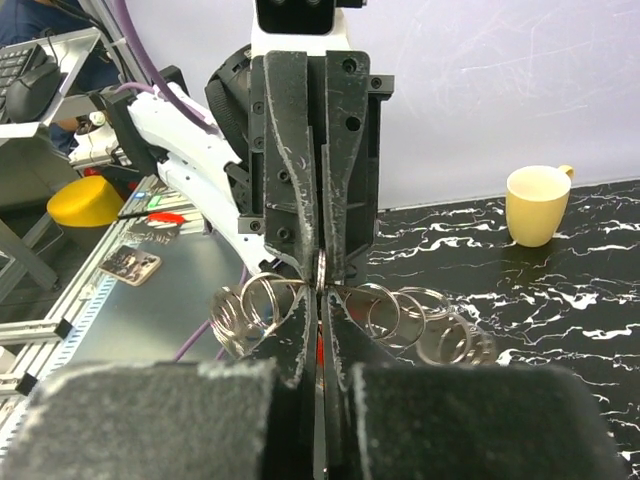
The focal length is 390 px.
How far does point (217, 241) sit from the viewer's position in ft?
2.642

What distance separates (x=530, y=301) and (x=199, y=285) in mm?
545

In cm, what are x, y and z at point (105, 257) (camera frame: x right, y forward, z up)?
(-48.4, 86.2, -2.9)

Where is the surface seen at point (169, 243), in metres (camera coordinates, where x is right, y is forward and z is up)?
(-0.332, 0.840, 0.002)

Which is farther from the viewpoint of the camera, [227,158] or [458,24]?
[458,24]

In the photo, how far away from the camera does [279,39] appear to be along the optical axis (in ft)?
0.707

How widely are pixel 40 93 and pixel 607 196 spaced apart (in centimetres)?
87.6

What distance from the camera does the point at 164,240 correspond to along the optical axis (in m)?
0.849

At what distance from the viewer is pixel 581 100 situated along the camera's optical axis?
0.630 metres

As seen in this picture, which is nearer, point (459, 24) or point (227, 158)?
point (227, 158)

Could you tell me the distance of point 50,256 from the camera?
2.543 m

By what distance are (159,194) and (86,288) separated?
0.305 m

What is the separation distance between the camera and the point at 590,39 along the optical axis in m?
0.568

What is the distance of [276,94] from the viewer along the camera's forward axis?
185 mm

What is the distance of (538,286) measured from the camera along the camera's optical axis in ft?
1.796

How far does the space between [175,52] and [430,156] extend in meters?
0.479

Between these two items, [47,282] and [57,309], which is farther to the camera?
[47,282]
